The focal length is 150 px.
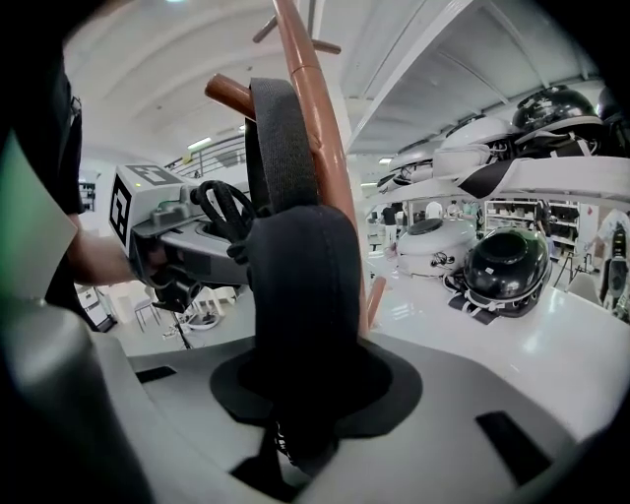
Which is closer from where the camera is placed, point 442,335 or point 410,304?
point 442,335

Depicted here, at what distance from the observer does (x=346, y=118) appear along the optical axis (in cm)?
109.8

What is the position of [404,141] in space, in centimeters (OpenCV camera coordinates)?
(69.0, -87.3, 89.0)

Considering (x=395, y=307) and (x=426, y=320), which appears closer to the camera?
(x=426, y=320)

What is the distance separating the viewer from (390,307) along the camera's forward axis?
1.799 ft

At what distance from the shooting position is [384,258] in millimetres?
1083

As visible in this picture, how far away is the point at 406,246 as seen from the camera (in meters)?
0.697

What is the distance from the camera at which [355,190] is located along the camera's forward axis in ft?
4.089

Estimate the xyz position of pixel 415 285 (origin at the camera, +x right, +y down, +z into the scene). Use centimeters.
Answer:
(47.7, 15.3, 61.9)

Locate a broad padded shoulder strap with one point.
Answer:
(301, 286)

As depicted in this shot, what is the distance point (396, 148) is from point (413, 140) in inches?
7.07

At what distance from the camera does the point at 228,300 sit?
90.76 inches

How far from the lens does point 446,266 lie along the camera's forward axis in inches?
22.23

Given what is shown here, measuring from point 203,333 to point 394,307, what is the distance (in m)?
2.189

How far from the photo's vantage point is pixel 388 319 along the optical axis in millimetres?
487

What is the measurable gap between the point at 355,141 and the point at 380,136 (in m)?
0.172

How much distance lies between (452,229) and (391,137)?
0.750 m

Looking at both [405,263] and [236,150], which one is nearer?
[405,263]
